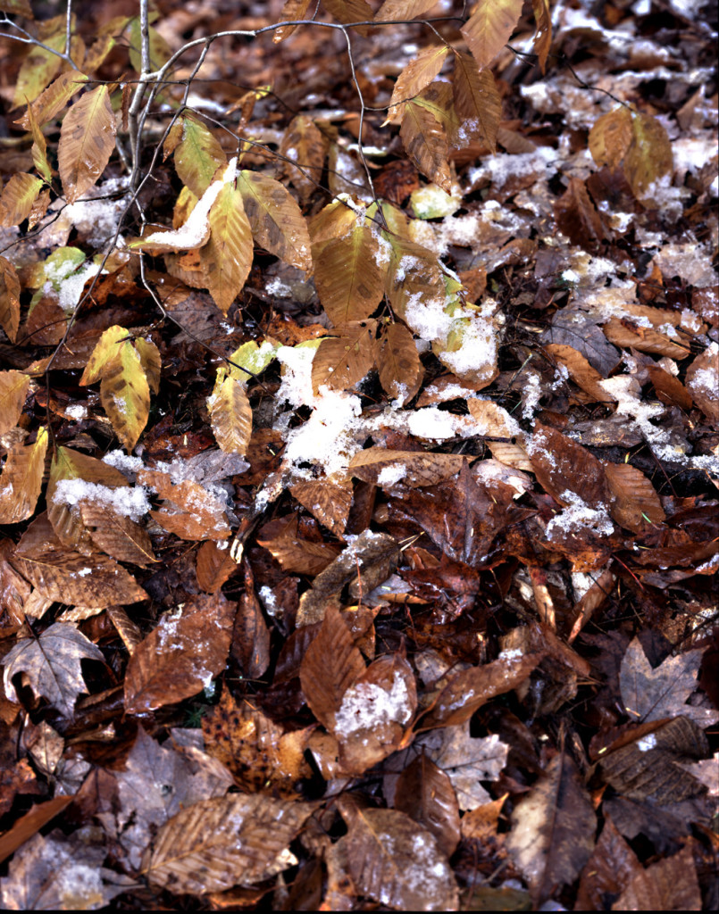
Operator: check: width of the brown fallen leaf near (179, 654) < 10 cm? True or false?
Robot: true
Operator: The curled dry leaf near (225, 843) less wide than 7.7 cm? True or false?
Robot: true
Operator: How far apart are the curled dry leaf near (225, 843) and the brown fallen leaf near (179, 654) in real space, point to point in cm?
Robot: 9.8 cm
Operator: Give me a length estimate for the patch of snow near (104, 496). Answer in cm.
Robot: 6.0 cm
Operator: What is the distance between the camera and the brown fallen leaf near (179, 654) in cm?
Robot: 40.4 cm
Operator: Checking: how far is the melting snow clump near (372, 708) from my camera right now in cm?
Robot: 38.5 cm
